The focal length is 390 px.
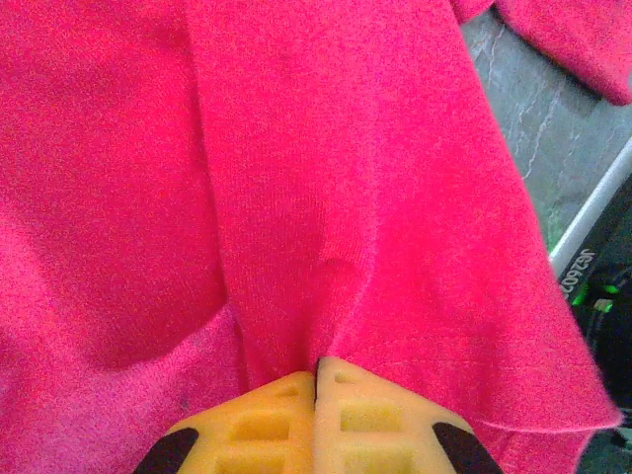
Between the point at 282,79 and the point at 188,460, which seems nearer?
the point at 188,460

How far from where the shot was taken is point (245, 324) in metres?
0.102

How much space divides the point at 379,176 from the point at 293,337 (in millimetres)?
52

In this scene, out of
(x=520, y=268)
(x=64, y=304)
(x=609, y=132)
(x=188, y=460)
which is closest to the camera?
(x=188, y=460)

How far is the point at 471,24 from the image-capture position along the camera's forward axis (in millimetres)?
138

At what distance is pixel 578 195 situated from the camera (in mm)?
159

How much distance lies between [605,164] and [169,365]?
0.620ft

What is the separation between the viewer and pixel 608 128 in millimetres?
168

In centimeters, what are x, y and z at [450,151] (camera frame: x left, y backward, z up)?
(-4.2, -11.7, 2.6)

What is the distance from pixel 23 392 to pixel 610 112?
0.230m

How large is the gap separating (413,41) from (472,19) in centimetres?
4.2

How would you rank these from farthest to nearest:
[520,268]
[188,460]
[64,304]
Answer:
[520,268], [64,304], [188,460]

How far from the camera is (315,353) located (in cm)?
9.9

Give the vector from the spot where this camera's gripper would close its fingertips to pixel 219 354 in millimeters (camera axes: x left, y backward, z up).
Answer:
(25, -9, 4)

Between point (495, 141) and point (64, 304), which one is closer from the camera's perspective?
point (64, 304)

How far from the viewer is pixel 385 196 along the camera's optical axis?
11.5 centimetres

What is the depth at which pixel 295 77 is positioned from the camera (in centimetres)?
10.2

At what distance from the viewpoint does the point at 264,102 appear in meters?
0.101

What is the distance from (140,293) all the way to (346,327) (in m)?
0.054

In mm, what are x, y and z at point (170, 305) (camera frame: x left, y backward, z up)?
(35, -97, -17)

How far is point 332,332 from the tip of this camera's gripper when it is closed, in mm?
13

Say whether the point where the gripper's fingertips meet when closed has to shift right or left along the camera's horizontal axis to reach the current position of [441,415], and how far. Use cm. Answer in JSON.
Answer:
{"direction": "right", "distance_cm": 2.1}

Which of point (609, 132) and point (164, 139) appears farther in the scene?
point (609, 132)

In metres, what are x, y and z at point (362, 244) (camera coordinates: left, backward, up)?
(-0.014, -0.106, -0.002)

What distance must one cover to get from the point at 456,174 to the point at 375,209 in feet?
0.094

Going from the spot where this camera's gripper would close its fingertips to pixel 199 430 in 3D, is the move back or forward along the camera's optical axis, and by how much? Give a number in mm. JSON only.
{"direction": "back", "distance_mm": 29}

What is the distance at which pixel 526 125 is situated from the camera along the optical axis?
14.8 cm
